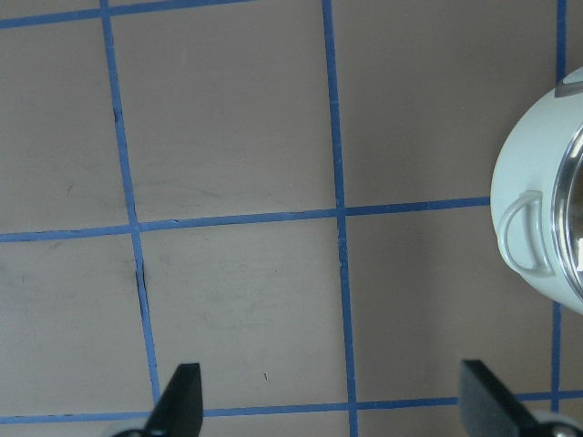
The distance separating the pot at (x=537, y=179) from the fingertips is 28.5 centimetres.
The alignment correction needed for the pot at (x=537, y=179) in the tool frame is 19.1 centimetres to the right and 7.0 centimetres up.
